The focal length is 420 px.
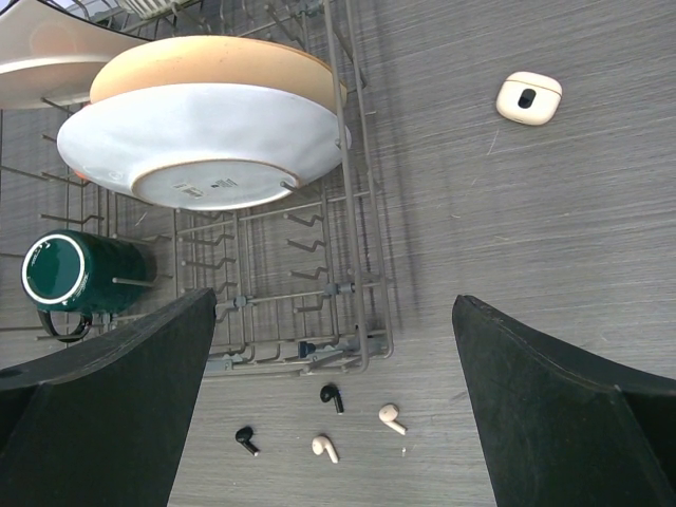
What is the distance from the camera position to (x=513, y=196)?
392 mm

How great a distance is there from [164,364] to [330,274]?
33.4cm

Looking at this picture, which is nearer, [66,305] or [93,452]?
[93,452]

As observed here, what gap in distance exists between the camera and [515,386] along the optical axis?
96 mm

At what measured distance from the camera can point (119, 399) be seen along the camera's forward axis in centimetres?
8.6

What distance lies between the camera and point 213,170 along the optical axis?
29.8 cm

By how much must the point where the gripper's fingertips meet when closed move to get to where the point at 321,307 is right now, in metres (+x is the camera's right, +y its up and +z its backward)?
(-0.016, -0.040, -0.289)

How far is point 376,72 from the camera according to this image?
17.90 inches

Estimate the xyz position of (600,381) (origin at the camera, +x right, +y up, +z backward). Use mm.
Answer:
(44, -22, -69)

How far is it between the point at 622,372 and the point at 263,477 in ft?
1.445

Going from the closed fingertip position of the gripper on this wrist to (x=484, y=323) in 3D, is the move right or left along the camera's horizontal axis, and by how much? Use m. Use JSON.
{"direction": "right", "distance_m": 0.044}

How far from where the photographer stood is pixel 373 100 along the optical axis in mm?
451

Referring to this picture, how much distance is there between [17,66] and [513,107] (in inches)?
17.09

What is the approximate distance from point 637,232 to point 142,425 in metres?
0.406

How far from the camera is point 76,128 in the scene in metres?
0.253

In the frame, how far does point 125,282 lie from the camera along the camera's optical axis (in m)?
0.442

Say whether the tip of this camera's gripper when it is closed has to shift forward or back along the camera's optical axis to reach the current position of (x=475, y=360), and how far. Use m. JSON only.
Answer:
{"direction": "back", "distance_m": 0.026}

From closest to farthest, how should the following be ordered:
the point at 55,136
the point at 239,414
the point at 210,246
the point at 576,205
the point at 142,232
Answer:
the point at 576,205 → the point at 239,414 → the point at 210,246 → the point at 142,232 → the point at 55,136

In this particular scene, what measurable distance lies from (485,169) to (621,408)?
37.3cm

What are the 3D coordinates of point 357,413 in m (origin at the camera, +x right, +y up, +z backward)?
(0.018, -0.161, -0.414)

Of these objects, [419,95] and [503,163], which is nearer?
[503,163]

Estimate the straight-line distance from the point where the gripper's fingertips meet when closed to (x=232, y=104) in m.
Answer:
0.153

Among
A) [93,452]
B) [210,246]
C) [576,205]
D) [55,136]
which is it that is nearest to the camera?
[93,452]

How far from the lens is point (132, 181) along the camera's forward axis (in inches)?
11.54

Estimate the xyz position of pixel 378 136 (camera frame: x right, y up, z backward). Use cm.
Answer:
(4.2, 12.5, -44.4)

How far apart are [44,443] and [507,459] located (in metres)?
0.097
